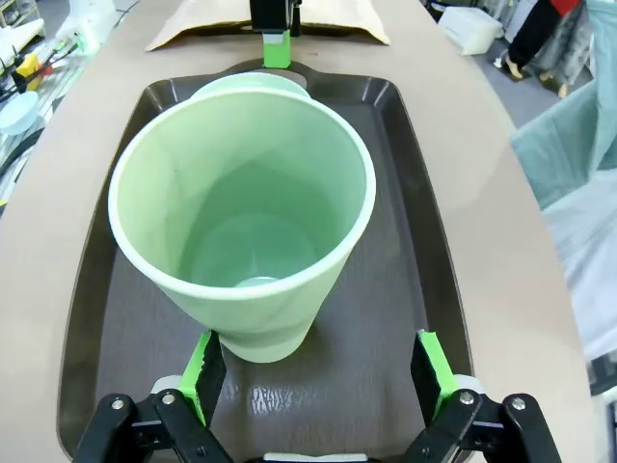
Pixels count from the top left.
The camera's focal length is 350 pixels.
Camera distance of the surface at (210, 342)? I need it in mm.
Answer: 120
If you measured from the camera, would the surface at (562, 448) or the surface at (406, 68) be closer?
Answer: surface at (562, 448)
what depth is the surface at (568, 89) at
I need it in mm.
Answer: 2098
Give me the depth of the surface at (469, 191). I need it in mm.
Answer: 324
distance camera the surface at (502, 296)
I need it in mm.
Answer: 268
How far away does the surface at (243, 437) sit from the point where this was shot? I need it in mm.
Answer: 204
